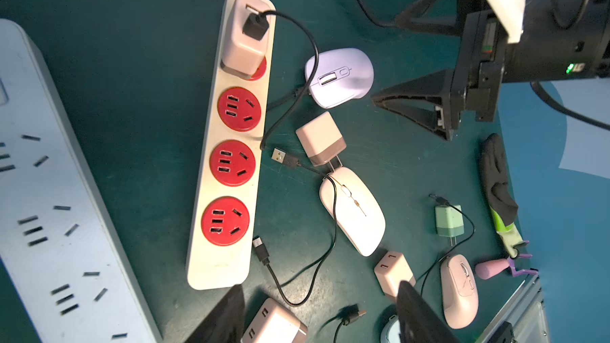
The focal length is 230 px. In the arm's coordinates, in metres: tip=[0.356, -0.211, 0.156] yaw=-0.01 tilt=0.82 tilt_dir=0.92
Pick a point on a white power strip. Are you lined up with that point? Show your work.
White power strip: at (217, 259)
Where the gripper would land if lowered straight down: (247, 241)
Error right in the image ≈ -0.023 m
Error up in the image ≈ -0.010 m
Image right, in the arm's axes = (cos(yaw), sin(yaw)) = (cos(-0.01), sin(-0.01)) = (1.000, -0.010)
Image up, in the arm's axes = (-sin(yaw), cos(yaw)) = (0.010, 1.000)
Move = error right × image right + error up × image up = -0.023 × (1.000, -0.010) + (-0.010) × (0.010, 1.000) = (-0.023, -0.010) m
Goal = tip + move = (0.356, -0.211) + (-0.023, -0.010) = (0.333, -0.221) m
Distance to move = √((-0.023)² + (-0.010)²) = 0.025 m
Lined up (within 0.02 m)? 0.025 ≥ 0.02, so no
